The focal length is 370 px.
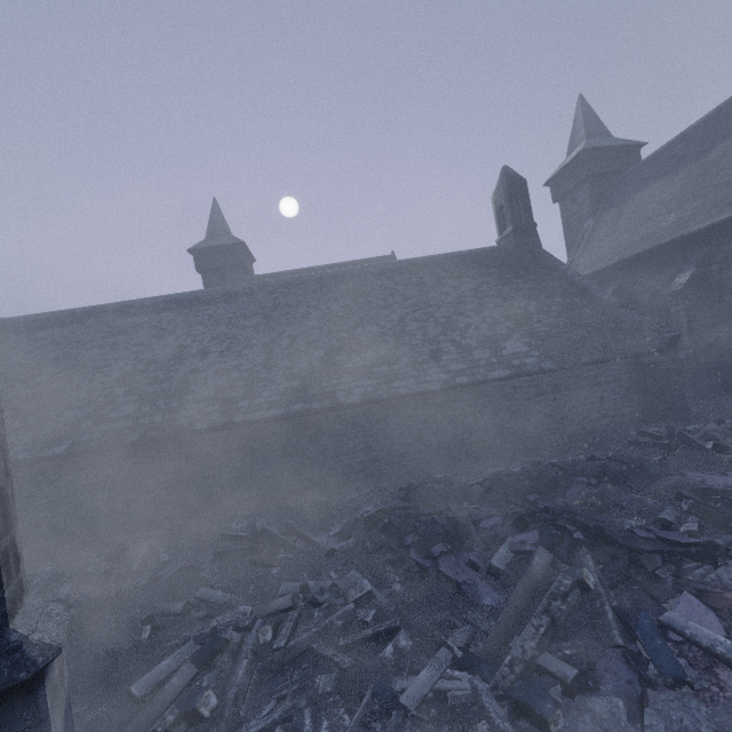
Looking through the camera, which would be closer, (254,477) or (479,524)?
(479,524)

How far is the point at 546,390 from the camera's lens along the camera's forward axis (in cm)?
1248

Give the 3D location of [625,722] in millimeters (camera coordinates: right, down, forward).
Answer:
(2502, 3441, 3535)

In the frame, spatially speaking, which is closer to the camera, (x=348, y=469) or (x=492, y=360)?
(x=348, y=469)

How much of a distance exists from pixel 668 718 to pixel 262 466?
33.6 feet

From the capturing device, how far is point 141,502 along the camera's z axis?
11.3 metres

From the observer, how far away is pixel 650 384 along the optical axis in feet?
40.8

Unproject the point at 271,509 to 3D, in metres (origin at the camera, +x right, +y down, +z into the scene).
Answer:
(-2.98, 4.54, 11.57)

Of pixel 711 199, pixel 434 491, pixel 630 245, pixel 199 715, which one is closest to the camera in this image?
pixel 199 715

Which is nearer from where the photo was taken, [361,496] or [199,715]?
[199,715]

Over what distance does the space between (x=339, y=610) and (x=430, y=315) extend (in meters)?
11.6

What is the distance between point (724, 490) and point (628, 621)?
164 inches

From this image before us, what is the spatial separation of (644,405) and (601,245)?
12853mm

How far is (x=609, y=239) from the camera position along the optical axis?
2095cm

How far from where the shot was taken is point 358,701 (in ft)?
13.4

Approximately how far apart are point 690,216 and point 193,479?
22033 mm

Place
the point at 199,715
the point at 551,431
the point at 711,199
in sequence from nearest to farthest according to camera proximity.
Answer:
1. the point at 199,715
2. the point at 551,431
3. the point at 711,199

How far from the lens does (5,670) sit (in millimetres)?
2184

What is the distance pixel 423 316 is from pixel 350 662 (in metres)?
12.2

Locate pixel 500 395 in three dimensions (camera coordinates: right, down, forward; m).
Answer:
(4.53, 0.98, 12.34)

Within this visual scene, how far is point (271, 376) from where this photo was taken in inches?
508

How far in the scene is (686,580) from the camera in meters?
5.12

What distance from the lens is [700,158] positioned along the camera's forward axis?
16.8m
